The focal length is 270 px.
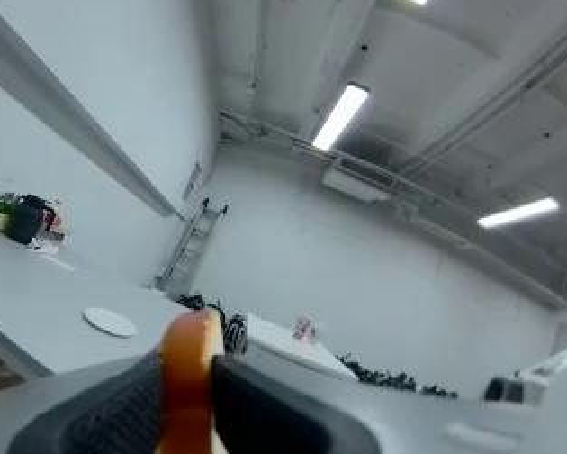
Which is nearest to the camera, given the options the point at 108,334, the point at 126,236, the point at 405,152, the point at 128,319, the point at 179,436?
the point at 179,436

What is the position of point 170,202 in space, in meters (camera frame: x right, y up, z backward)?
(-1.267, 0.283, -2.895)

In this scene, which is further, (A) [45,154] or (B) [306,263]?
(B) [306,263]

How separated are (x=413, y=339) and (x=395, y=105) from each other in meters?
3.538

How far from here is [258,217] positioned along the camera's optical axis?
14.036 feet

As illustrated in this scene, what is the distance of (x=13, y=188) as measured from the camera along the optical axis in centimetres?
83.3

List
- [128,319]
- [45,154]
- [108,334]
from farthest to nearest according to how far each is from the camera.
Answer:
[45,154], [128,319], [108,334]

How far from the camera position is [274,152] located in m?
4.517

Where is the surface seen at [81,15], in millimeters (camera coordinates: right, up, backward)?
(-773, 944, -757)

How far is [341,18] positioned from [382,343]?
170.17 inches

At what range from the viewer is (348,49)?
2397 mm

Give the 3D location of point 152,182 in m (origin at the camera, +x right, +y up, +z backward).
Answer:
(-1.149, 0.406, -2.207)

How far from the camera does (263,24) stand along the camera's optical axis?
2.188m

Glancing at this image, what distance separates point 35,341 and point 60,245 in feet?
3.497

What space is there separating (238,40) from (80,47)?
1947 mm

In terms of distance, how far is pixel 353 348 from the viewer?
13.915ft

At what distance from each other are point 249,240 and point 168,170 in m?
1.971

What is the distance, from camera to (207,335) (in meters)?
0.106

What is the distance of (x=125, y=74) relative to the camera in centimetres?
124.7

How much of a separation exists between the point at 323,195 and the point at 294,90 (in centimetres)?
184.2

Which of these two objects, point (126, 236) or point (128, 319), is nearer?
point (128, 319)

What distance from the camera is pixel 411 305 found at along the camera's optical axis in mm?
4582
